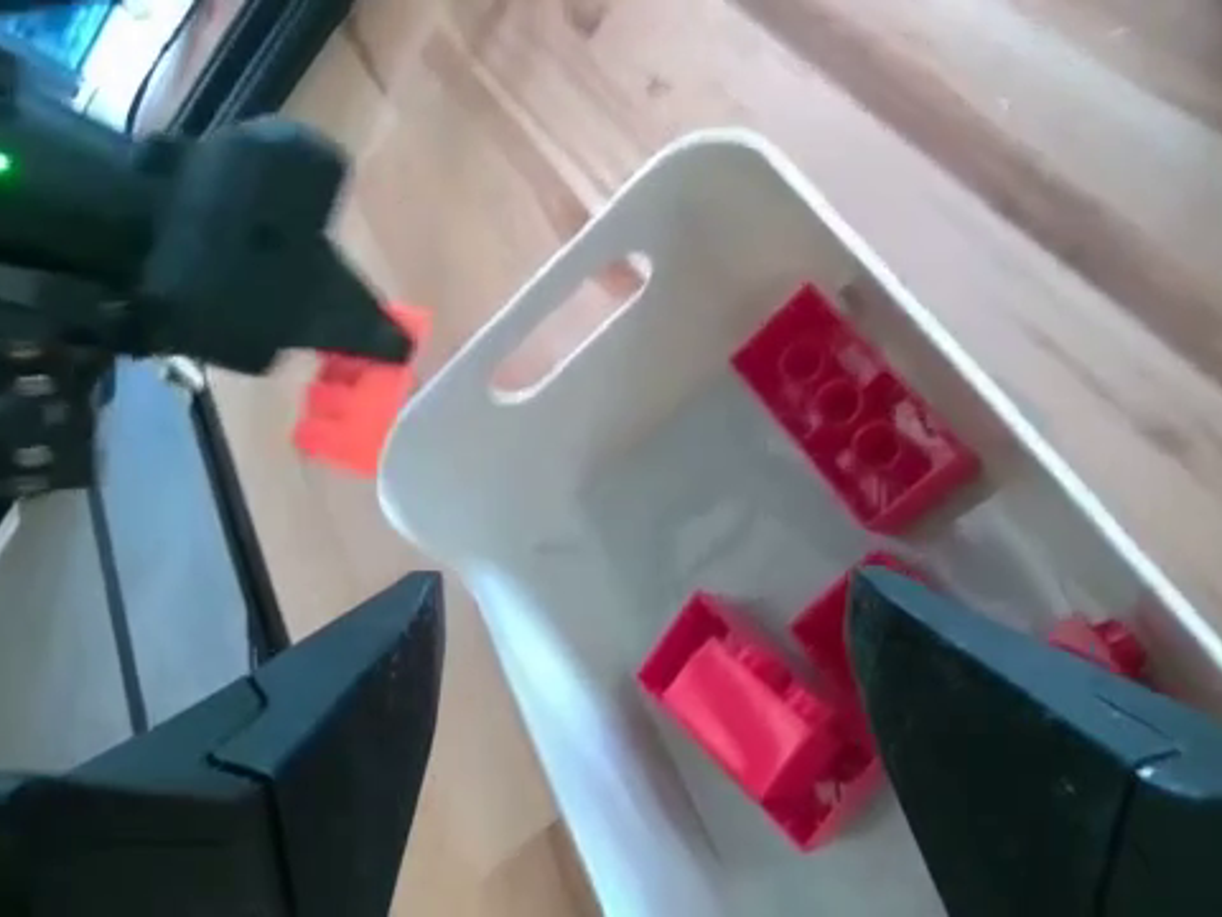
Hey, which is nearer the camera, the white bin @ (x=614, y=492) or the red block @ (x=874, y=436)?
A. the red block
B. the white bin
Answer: A.
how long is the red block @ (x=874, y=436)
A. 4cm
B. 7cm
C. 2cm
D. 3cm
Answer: B.
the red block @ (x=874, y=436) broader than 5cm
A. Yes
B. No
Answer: B.
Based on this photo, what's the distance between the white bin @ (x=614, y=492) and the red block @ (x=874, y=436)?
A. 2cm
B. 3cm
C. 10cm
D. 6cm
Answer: C.
